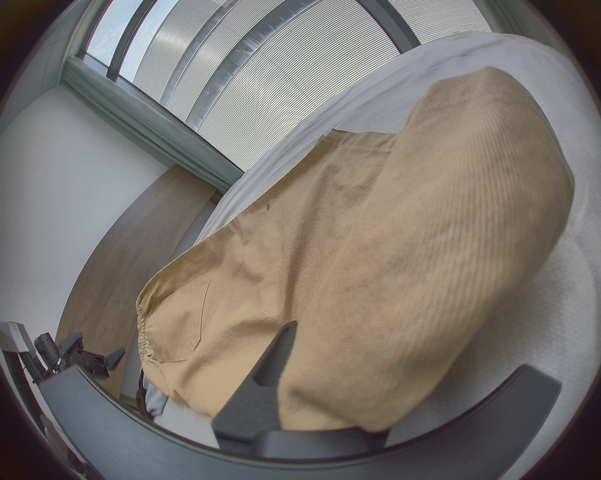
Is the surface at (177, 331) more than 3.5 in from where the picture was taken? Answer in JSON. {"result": true}
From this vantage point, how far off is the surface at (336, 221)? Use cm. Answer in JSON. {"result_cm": 10.6}
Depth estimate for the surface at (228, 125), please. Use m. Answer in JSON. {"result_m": 0.900}
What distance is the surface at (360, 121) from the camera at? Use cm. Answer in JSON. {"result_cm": 19.0}
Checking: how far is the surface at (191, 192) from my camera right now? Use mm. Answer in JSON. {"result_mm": 1019}
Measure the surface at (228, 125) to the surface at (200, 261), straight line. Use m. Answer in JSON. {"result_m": 1.114}
